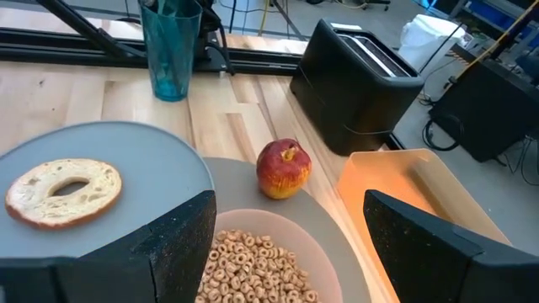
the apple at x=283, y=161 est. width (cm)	7.9
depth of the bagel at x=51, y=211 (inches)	11.5
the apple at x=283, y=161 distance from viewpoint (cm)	35.4
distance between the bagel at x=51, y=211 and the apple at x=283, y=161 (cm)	26.6
